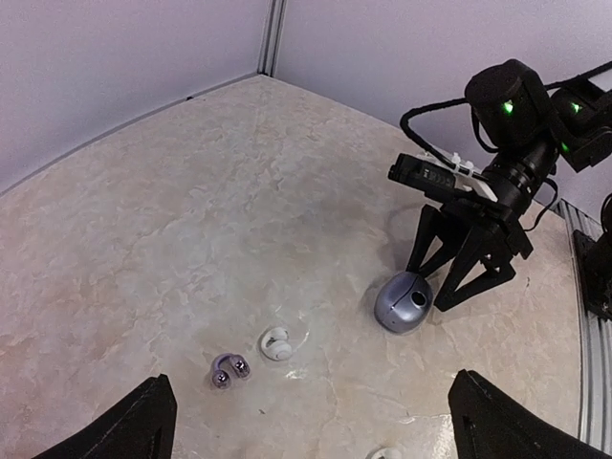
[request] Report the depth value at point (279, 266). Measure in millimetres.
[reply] 321 millimetres
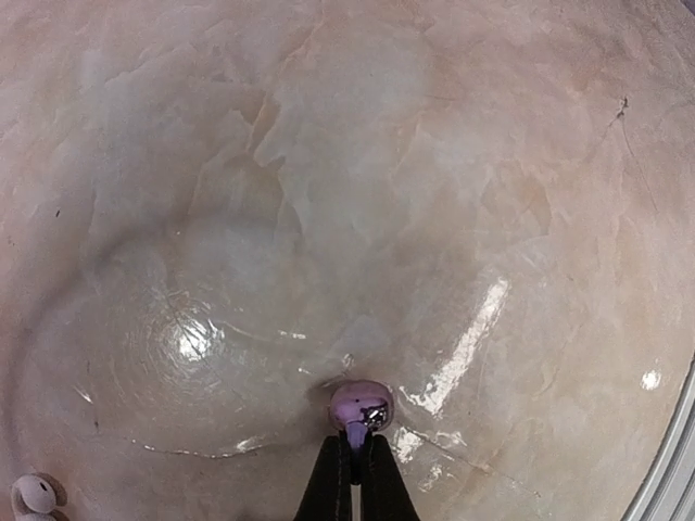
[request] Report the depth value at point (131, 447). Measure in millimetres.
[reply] 97 millimetres
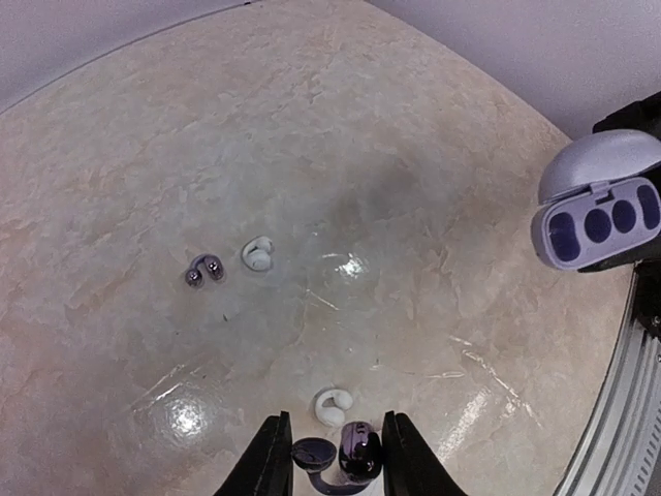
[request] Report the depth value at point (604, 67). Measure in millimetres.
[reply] 425 millimetres
